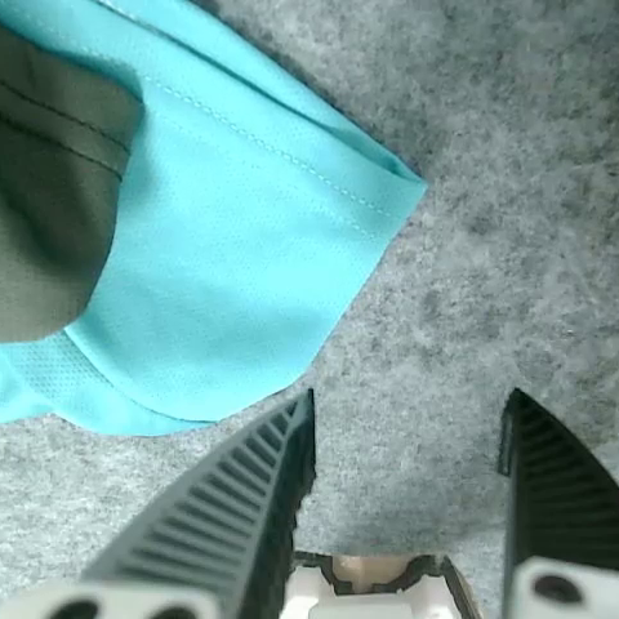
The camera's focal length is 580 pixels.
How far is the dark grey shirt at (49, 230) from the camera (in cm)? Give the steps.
Physical size ≈ 6.0 cm
Edge pixels: (49, 54), (49, 333)
Size in pixels = 333 − 54 = 279 px
Depth = focal length × physical size / size in pixels = 580 × 6.0 / 279 = 12.5 cm
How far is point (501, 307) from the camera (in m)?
0.18
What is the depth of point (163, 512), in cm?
8.9
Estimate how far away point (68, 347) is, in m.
0.15
